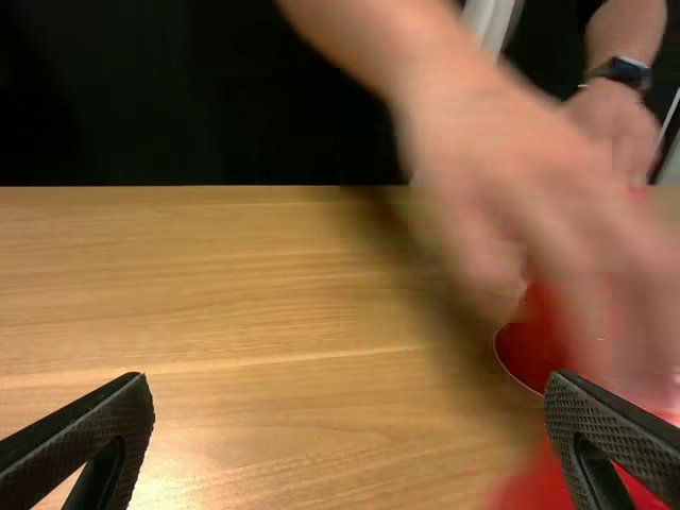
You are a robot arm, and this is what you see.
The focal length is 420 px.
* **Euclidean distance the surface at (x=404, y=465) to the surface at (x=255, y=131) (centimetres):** 51.5
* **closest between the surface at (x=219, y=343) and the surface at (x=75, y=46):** surface at (x=219, y=343)
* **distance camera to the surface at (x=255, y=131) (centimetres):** 62.2
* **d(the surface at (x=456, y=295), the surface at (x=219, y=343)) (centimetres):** 22.3
